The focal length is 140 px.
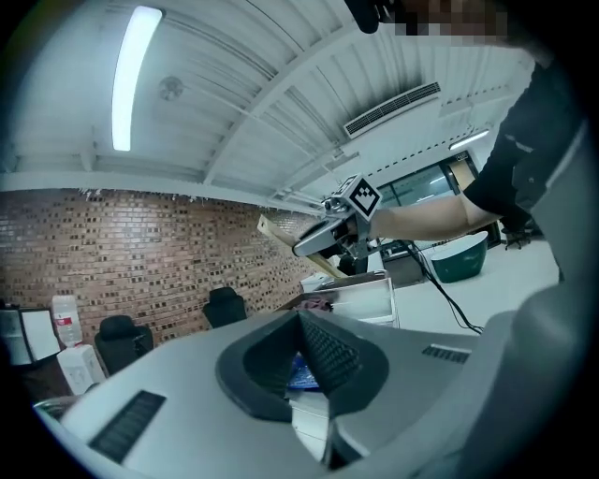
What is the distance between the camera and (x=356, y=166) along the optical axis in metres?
4.11

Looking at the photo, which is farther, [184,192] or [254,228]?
[254,228]

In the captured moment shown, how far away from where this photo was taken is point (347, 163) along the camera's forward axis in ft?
10.70

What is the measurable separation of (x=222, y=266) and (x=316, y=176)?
319.5 cm

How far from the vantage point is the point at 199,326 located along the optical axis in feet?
5.72

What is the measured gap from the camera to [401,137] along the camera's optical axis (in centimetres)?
298.8

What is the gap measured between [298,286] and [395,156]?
530.4 cm

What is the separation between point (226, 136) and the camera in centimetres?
191.4

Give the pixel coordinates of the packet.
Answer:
(279, 232)

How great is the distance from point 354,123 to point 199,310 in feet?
13.56

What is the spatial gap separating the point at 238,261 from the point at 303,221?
10.204 feet

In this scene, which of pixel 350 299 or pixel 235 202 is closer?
pixel 350 299

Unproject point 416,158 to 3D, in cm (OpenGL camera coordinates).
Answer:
(424.0, 274.8, -405.4)

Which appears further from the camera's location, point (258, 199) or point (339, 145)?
point (258, 199)

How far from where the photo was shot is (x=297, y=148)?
9.177ft

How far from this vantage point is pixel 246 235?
10.255 feet

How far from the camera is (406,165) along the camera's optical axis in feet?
14.22

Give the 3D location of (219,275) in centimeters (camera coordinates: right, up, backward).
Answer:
(-153.0, -80.5, -232.9)
